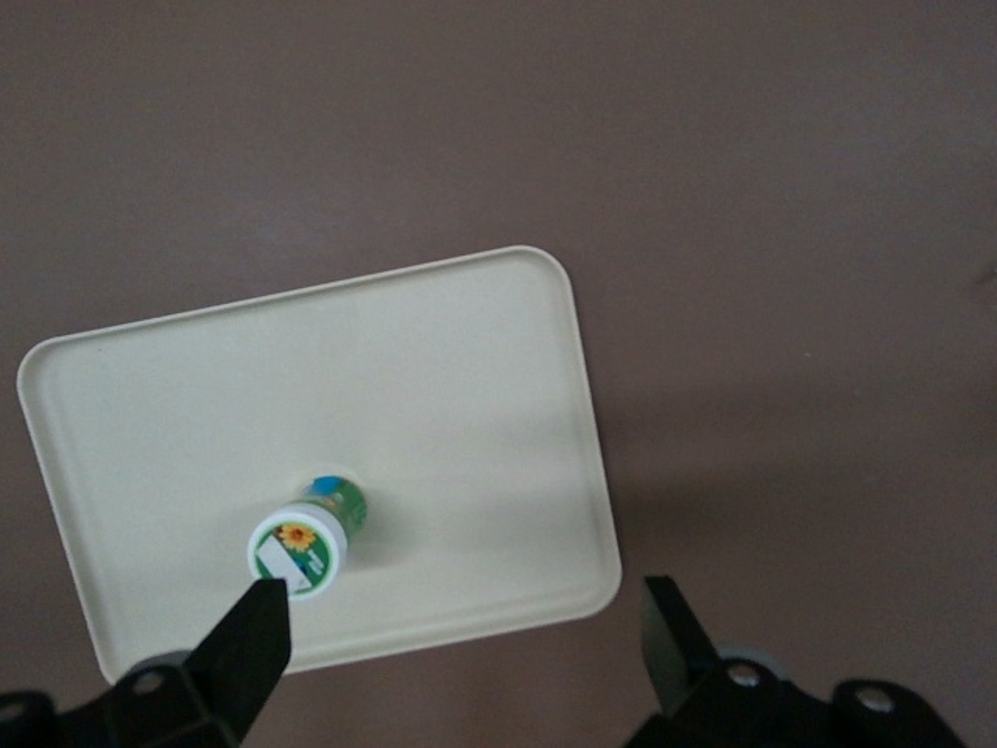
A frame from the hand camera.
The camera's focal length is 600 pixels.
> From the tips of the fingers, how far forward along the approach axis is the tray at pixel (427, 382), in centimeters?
~27.0 cm
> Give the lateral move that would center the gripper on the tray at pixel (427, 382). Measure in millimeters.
left: 46 mm
